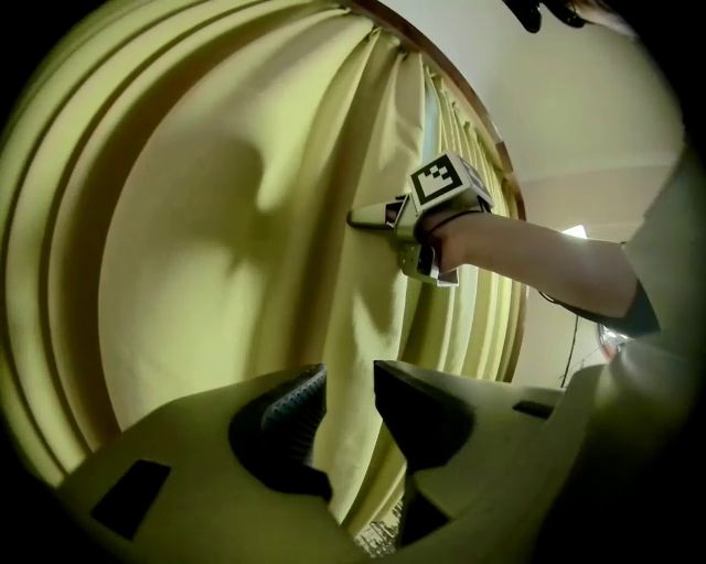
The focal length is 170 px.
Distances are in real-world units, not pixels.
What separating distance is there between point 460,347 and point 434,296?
0.275 m

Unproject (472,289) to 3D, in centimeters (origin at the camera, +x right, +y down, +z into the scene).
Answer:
(41.5, 2.9, 49.6)

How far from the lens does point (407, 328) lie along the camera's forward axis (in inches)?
14.07

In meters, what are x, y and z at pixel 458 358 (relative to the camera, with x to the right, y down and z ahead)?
(0.350, 0.255, 0.460)

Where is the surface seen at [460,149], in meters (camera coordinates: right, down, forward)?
(0.456, -0.550, 0.511)

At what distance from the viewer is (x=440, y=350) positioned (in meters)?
0.343

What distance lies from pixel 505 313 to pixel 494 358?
27.1 centimetres

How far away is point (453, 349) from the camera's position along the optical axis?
0.442 m

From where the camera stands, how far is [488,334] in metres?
0.643

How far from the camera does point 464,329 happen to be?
0.473 meters

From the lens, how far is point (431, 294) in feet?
1.147

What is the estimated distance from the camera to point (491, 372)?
68.5 centimetres

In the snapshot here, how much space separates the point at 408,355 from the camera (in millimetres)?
360

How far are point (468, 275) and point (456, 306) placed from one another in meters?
0.122

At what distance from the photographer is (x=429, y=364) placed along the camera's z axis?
34.3 cm
